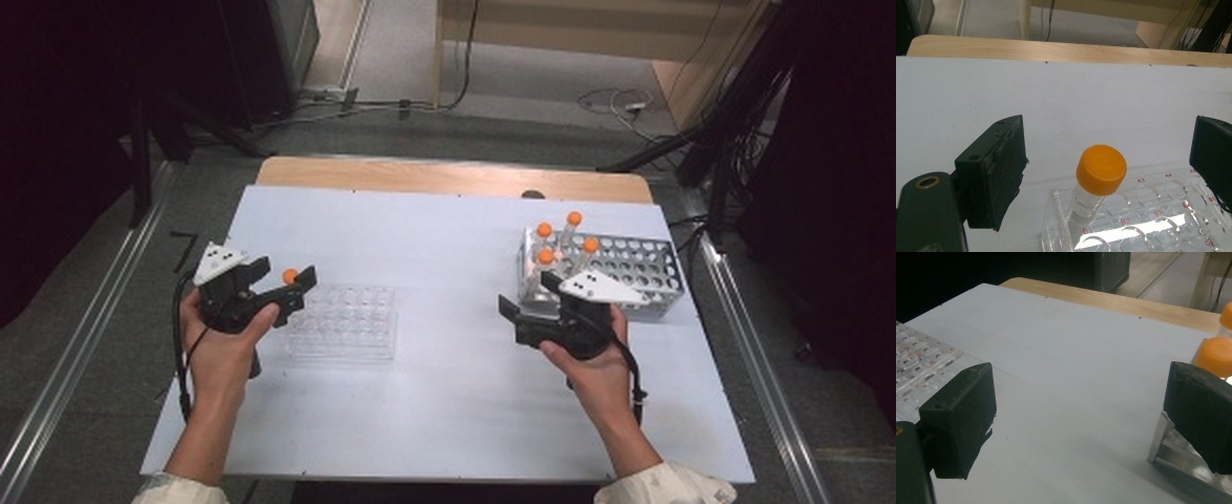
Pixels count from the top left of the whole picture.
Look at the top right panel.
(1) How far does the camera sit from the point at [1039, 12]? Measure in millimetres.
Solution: 1509 mm.
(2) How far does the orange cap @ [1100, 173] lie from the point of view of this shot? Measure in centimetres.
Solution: 9.2 cm.
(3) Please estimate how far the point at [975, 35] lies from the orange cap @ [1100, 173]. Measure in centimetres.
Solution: 188.4 cm.
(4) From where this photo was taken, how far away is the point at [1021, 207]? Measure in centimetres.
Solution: 20.2 cm.
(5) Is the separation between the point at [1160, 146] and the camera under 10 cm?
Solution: No.
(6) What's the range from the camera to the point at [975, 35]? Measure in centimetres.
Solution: 172.0 cm.
